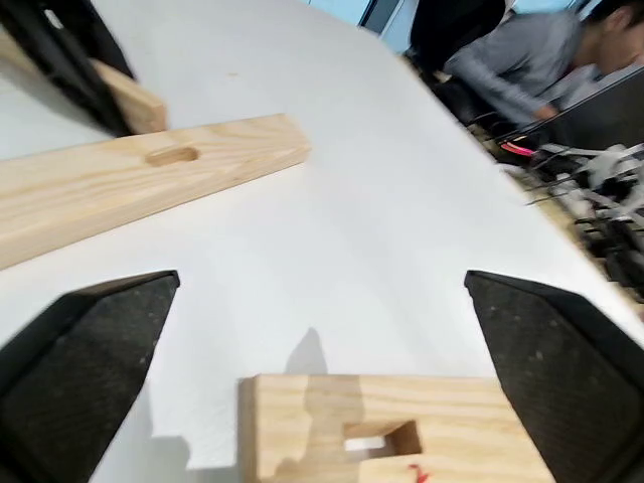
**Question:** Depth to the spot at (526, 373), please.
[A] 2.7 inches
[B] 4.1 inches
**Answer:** [A] 2.7 inches

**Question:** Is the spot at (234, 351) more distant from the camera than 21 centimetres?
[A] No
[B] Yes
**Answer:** [A] No

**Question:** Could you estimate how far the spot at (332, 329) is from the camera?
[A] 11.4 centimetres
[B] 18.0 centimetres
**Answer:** [B] 18.0 centimetres

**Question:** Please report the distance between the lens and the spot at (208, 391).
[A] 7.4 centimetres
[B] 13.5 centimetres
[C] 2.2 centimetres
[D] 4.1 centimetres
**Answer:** [B] 13.5 centimetres

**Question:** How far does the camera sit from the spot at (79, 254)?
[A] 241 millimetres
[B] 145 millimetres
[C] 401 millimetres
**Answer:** [B] 145 millimetres

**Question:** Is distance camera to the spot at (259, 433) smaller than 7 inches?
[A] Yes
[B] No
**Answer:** [A] Yes

